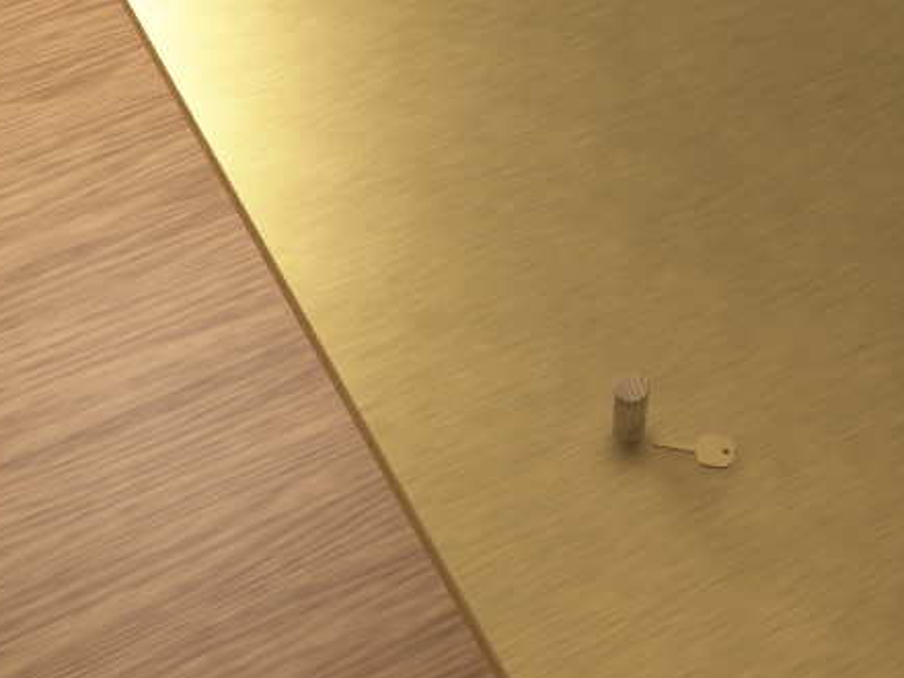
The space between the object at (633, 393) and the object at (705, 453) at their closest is 0.7 cm.
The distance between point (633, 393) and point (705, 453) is 6.3 cm.
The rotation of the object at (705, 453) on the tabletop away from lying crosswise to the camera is 13 deg.
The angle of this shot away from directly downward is 37 deg.
